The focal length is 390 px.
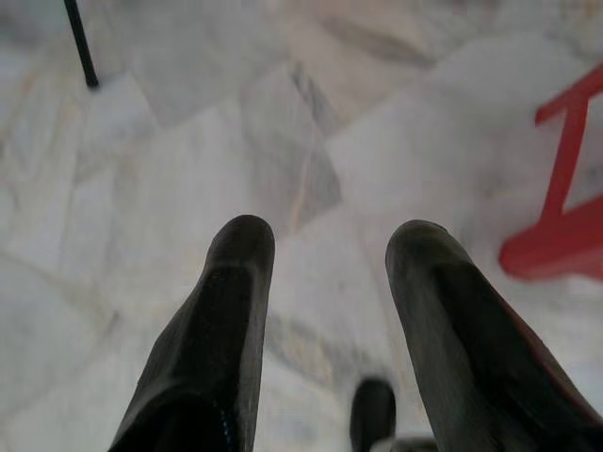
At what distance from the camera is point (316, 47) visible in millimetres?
823

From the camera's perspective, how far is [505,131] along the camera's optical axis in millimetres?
797

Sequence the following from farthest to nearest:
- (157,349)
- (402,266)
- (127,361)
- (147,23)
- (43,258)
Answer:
(147,23) → (43,258) → (127,361) → (402,266) → (157,349)

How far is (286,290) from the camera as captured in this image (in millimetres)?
675

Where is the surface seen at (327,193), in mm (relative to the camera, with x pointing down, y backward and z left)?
(-57, -717, -41)

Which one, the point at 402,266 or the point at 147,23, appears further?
the point at 147,23

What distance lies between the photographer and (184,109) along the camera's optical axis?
81.6 centimetres

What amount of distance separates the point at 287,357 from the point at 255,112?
1.591 feet

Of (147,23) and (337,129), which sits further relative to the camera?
(147,23)

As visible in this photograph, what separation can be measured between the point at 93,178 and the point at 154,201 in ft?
0.504

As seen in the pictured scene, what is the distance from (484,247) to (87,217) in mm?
768

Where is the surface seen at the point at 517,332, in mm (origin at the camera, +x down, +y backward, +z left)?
(18, -63, -35)

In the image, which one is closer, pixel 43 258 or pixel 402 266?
pixel 402 266

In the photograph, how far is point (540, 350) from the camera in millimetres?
63

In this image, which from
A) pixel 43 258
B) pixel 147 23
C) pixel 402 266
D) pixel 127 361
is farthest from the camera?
pixel 147 23

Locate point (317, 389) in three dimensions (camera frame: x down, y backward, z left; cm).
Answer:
(27.3, -63.0, -1.9)

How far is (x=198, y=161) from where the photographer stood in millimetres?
777

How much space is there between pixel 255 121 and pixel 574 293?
65.4 cm

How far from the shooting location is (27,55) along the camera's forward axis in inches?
34.54

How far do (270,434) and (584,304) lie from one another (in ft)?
1.824

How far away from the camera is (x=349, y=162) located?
73.6cm

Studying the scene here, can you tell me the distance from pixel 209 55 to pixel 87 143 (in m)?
0.328

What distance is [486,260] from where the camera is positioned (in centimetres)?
66.1
